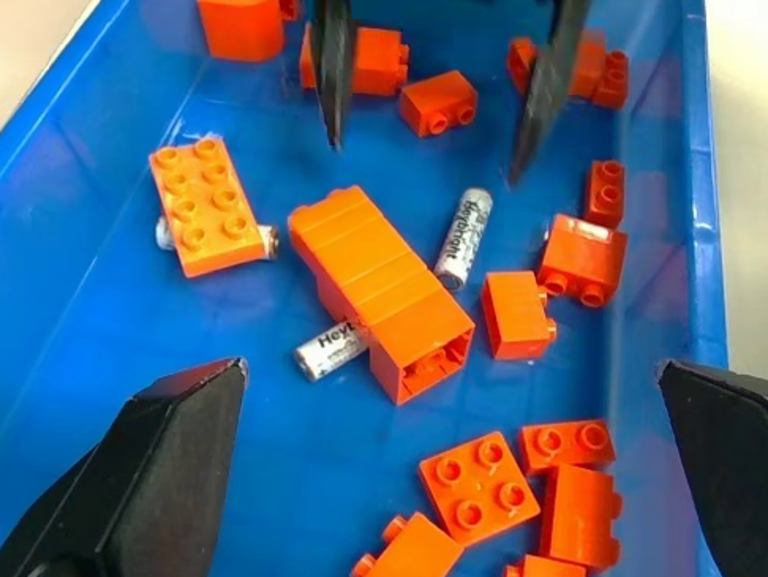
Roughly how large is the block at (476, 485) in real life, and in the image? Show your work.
True size ≈ 2.9 cm
Endpoints: (457, 447), (499, 531)
Size in the image = √((499 - 457)² + (531 - 447)²) = 94 px
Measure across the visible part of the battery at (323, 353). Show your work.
True size ≈ 2.2 cm
Endpoints: (301, 367), (357, 334)
Size in the image = √((357 - 301)² + (367 - 334)²) = 65 px
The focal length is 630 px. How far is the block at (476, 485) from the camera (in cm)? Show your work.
Depth = focal length · true size / size in the image = 630 · 2.9 / 94 = 19.4 cm
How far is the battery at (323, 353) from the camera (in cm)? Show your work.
Depth = focal length · true size / size in the image = 630 · 2.2 / 65 = 21.3 cm
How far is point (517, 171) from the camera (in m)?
0.233
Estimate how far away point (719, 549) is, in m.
0.083
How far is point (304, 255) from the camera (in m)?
0.220
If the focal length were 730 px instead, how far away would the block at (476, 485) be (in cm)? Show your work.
Depth = focal length · true size / size in the image = 730 · 2.9 / 94 = 22.5 cm
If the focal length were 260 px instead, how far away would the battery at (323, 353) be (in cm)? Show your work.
Depth = focal length · true size / size in the image = 260 · 2.2 / 65 = 8.8 cm
